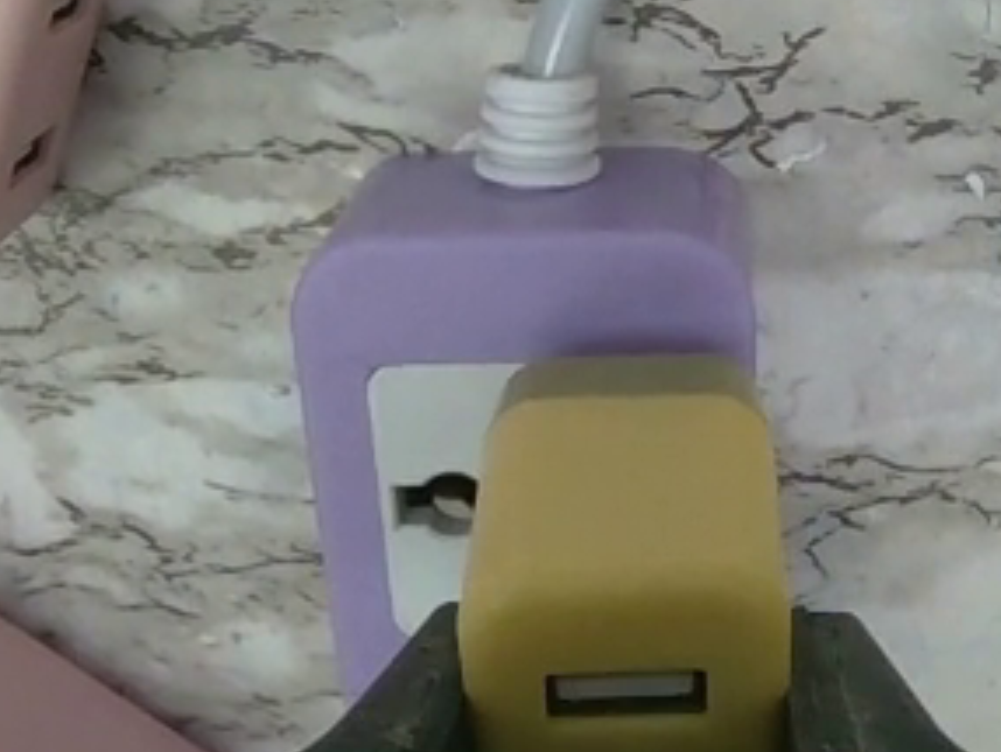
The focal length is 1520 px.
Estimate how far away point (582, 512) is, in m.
0.13
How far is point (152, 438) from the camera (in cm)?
19.7
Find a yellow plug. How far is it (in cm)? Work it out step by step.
Pixel: (621, 564)
Opposite edges: (463, 661), (789, 661)
Size in pixels = 789 - 463 = 326 px
True size ≈ 2.6 cm
Distance from the camera = focal length × true size / size in pixels = 1520 × 2.6 / 326 = 12.1 cm
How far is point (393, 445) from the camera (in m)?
0.16
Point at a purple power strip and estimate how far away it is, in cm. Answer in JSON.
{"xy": [467, 274], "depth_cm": 15.4}
